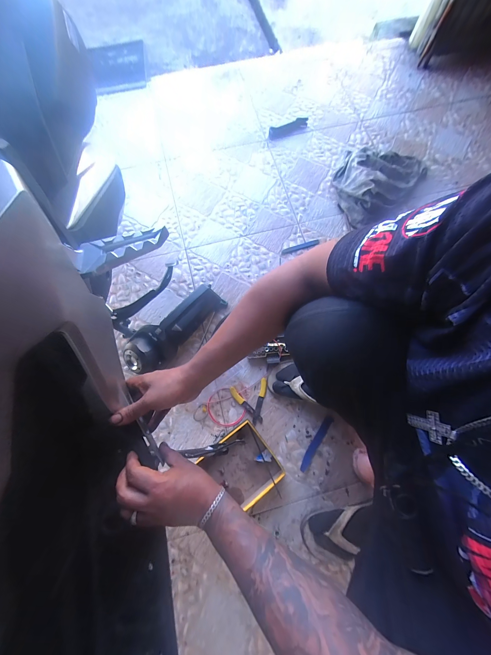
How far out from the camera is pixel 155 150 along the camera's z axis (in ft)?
3.038

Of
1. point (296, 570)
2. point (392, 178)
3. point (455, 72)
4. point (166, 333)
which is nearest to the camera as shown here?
point (296, 570)

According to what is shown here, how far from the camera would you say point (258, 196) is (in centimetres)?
87.7

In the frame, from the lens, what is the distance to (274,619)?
249 mm

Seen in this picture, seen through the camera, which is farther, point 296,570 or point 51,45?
point 51,45

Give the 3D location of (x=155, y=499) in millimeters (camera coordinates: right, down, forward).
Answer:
(-114, 217, 304)

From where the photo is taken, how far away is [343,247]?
0.282 metres

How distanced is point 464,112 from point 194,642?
6.422 ft

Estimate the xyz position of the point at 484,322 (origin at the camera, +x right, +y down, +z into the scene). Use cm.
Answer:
(17.4, -0.3, 17.6)

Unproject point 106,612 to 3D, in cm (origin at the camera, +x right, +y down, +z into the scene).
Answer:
(-19.3, 39.6, 33.5)

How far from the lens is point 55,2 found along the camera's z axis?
349 millimetres

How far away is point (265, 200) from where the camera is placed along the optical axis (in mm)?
872

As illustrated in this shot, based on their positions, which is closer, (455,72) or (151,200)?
(151,200)

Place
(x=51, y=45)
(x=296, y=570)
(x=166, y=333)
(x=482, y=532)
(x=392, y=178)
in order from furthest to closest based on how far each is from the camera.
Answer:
(x=392, y=178)
(x=166, y=333)
(x=51, y=45)
(x=296, y=570)
(x=482, y=532)

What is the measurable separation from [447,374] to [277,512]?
607 millimetres

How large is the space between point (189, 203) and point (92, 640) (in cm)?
101.4

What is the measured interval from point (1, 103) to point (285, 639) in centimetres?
68.8

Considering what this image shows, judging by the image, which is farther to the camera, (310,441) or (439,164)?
(439,164)

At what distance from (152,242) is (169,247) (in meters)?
0.556

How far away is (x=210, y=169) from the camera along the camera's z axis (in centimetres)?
89.5

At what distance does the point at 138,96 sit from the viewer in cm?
98.3

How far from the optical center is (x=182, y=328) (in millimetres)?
681

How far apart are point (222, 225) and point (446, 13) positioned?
1191 mm
